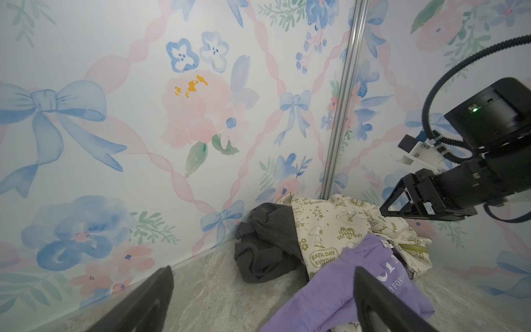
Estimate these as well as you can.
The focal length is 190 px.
Prompt: Straight-line check: does the lavender cloth located at (321, 307) lie more than 23 centimeters from the fingertips?
Response: Yes

Prompt: In the frame, which way do you look from the dark garment located at (268, 255) to find the lavender cloth located at (321, 307): down or up?
Response: down

Prompt: which direction should the gripper slide sideways so it gets farther from the dark garment located at (268, 255)?
Response: left

Prompt: Moving forward 30 centimeters, would the gripper's fingertips go farther than the dark garment located at (268, 255)?
Response: Yes

